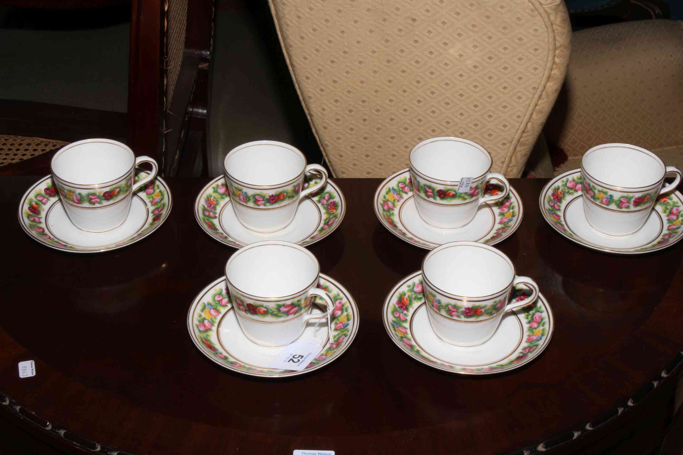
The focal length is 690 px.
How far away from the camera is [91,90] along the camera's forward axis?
1785 millimetres

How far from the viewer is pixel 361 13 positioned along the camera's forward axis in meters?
1.01

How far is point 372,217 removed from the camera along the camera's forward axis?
86 cm

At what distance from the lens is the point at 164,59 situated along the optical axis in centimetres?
102

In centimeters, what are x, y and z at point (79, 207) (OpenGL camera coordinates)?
(-29, 2, -75)

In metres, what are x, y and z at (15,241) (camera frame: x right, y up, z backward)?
(-0.38, -0.02, -0.79)

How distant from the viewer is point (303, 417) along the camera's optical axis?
1.96ft

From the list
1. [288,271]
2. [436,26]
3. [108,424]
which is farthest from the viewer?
[436,26]

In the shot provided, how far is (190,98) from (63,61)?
31.7 inches

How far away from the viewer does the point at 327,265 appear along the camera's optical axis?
776mm

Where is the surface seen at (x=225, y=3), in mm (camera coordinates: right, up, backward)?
(-276, 536, -1640)

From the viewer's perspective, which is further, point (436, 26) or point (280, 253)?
point (436, 26)

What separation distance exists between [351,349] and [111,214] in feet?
1.05

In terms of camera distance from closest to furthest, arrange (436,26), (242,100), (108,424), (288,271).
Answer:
1. (108,424)
2. (288,271)
3. (436,26)
4. (242,100)

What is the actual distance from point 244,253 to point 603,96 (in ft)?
3.54

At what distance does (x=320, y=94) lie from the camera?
1123mm

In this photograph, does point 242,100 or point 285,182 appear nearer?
point 285,182

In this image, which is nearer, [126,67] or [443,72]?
[443,72]

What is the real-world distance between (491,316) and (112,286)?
40 cm

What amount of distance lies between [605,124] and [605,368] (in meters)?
0.98

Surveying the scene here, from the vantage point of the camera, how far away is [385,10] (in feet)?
3.27

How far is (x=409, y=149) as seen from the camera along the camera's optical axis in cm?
115

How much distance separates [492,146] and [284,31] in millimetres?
375
